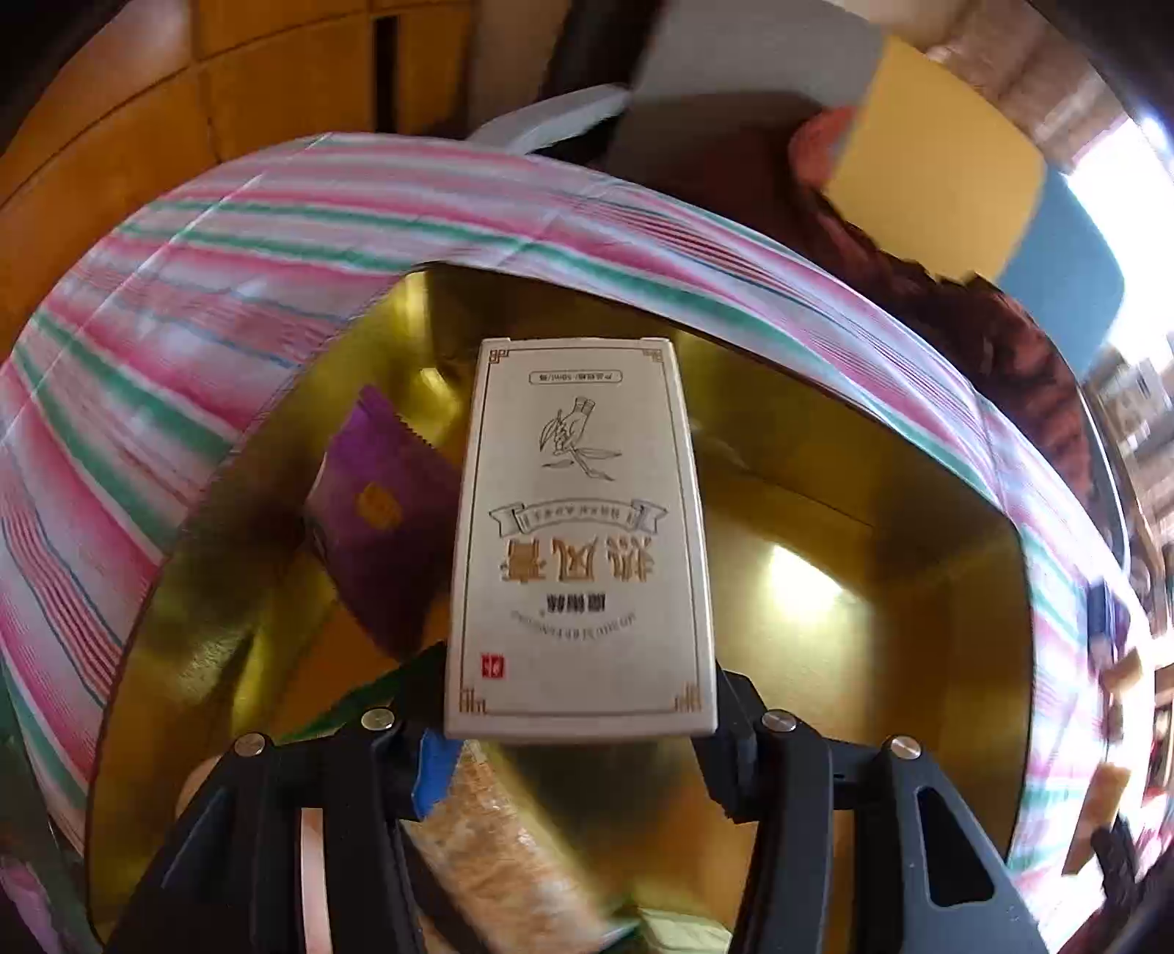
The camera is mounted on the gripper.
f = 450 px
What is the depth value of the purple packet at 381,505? 11.0 cm
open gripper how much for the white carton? 4.9 cm
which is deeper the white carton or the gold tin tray the gold tin tray
